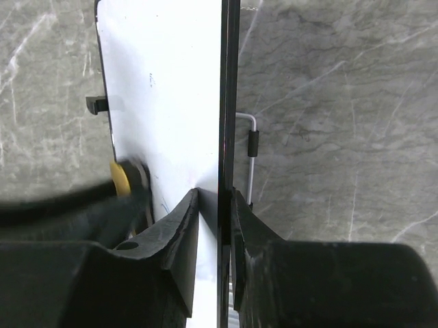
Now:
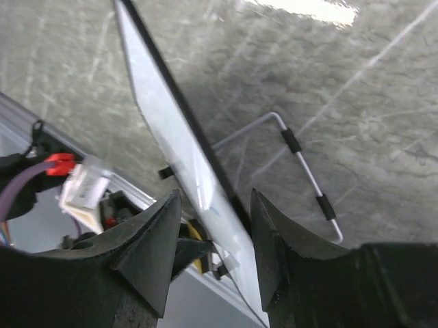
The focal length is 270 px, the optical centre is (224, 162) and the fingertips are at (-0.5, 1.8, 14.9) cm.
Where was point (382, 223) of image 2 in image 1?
[302, 201]
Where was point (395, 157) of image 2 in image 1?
[286, 142]
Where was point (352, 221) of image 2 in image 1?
[279, 208]
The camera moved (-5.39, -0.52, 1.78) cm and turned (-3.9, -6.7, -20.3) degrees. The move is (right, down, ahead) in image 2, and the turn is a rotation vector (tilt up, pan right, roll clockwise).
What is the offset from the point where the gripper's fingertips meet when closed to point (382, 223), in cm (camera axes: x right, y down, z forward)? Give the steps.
In image 1: (302, 201)
Lens distortion: small
Without the rotation = (302, 201) rotated by (3.9, 6.7, 20.3) degrees = (320, 215)
Shift in x = 320 - 382 = -62 px
Pixels from centre = 320 - 224 = 96 px
Depth = (focal length * move right - pixels from centre * move ahead) / shift = (270 * (-5.39) - 96 * 1.78) / (-62) = (-1455.3 - 170.88) / (-62) = -1626.18 / (-62) = 26.2 cm
Right of the camera ~ 15.6 cm
Down from the camera ~ 6.0 cm
From the fingertips = (right, down, depth) - fingertips = (15.6, 6.0, 26.2) - (-0.5, 1.8, 14.9) = (16.1, 4.2, 11.3) cm
Between the fingers? no
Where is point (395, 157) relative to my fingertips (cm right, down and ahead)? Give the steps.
In image 1: (286, 142)
Lens distortion: small
Without the rotation = (286, 142) rotated by (3.9, 6.7, 20.3) degrees = (327, 152)
Shift in x = 327 - 395 = -68 px
Pixels from centre = 327 - 224 = 103 px
Depth = (focal length * move right - pixels from centre * move ahead) / shift = (270 * (-5.39) - 103 * 1.78) / (-68) = (-1455.3 - 183.34) / (-68) = -1638.64 / (-68) = 24.1 cm
Right of the camera ~ 15.5 cm
Down from the camera ~ -0.5 cm
From the fingertips = (right, down, depth) - fingertips = (15.5, -0.5, 24.1) - (-0.5, 1.8, 14.9) = (16.0, -2.3, 9.2) cm
Between the fingers? no
